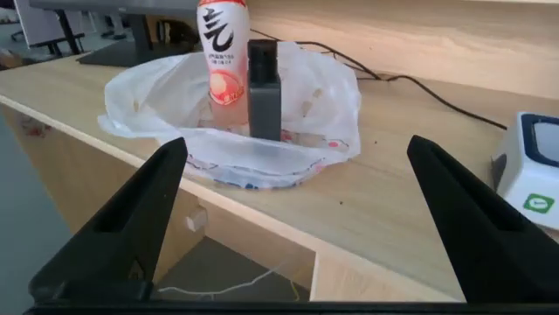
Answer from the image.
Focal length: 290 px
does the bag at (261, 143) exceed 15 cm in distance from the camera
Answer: Yes
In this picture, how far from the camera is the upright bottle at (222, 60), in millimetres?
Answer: 363 mm
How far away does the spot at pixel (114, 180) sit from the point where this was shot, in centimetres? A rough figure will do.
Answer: 91 cm
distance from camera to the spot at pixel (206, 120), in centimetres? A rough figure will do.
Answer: 40 cm
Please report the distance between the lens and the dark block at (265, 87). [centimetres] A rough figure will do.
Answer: 30 cm
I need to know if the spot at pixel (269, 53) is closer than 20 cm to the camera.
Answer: No
